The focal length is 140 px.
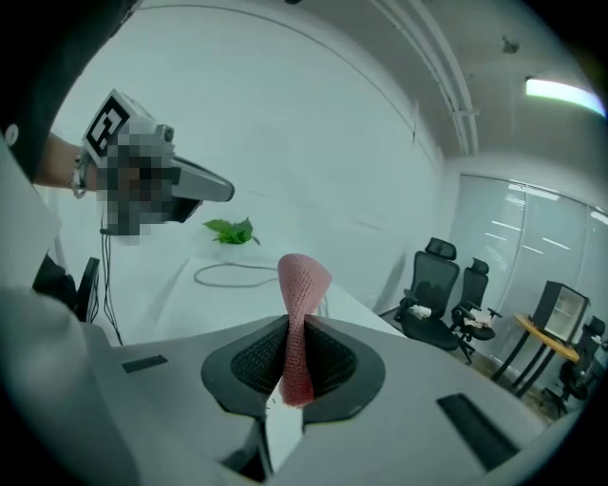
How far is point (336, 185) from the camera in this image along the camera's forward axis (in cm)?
79.1

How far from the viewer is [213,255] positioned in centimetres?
57.6

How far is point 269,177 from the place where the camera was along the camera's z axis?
0.611 m

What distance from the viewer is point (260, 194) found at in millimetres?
614

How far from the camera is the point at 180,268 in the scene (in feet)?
1.687

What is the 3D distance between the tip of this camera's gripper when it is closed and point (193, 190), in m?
0.161

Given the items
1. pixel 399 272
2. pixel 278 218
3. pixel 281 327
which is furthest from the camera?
pixel 399 272

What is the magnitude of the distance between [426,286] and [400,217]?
729mm

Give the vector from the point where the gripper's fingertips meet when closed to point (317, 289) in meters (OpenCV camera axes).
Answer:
(0.020, -0.015, 0.014)

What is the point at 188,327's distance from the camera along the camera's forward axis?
0.228 m

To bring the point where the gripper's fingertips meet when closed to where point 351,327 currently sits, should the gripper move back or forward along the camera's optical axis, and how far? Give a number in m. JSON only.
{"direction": "back", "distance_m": 0.027}

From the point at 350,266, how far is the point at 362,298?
486 millimetres

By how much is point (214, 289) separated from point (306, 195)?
59.2 centimetres

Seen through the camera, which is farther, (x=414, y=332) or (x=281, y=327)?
(x=414, y=332)

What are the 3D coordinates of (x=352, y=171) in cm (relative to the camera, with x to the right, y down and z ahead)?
(31.1, -45.9, 81.5)

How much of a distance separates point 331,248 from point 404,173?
41.02 inches

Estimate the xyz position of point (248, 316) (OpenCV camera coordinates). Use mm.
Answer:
(-135, 178, 321)

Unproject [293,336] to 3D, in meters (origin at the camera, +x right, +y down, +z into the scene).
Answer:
(-0.007, 0.065, 0.091)

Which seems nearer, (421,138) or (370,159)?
(370,159)

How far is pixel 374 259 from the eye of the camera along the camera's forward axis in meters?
1.194

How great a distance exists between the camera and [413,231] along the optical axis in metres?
1.475

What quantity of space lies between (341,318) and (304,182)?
2.050 ft

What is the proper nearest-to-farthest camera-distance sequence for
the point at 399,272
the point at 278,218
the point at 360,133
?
the point at 278,218 → the point at 360,133 → the point at 399,272

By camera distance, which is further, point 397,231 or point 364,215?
point 397,231

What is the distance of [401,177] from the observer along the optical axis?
1.082 m

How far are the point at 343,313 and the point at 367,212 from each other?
78.7 centimetres

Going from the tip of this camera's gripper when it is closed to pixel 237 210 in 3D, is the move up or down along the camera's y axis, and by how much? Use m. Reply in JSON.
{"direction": "up", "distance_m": 0.203}
